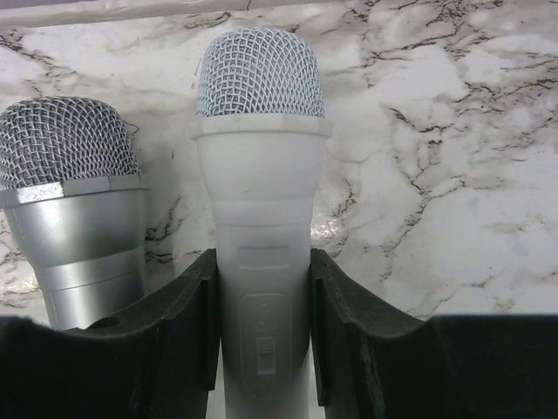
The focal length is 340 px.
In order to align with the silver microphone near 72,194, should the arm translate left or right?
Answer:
left
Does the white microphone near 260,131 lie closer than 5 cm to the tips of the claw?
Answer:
nope
